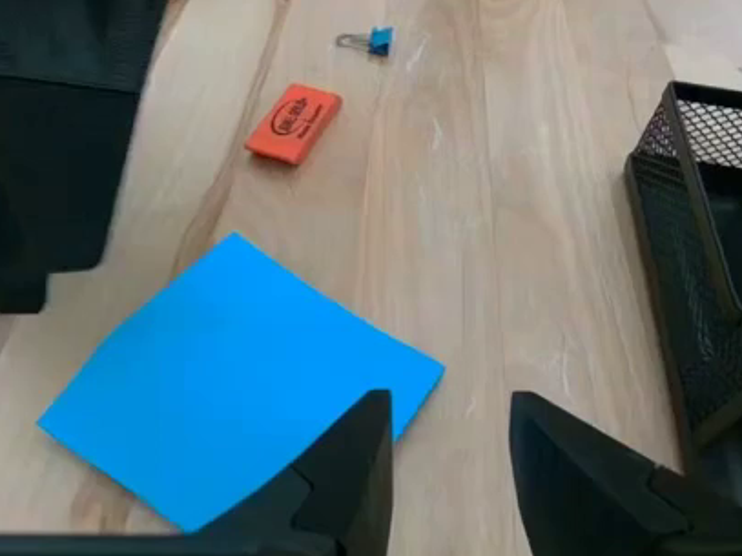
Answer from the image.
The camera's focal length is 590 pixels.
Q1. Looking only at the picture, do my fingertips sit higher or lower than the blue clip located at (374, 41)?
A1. lower

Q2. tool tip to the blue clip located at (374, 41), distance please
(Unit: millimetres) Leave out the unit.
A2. 208

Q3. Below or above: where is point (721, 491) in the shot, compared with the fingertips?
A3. below

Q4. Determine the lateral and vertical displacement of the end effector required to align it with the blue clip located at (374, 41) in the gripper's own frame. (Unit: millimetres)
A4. 19 to the left, then 77 up

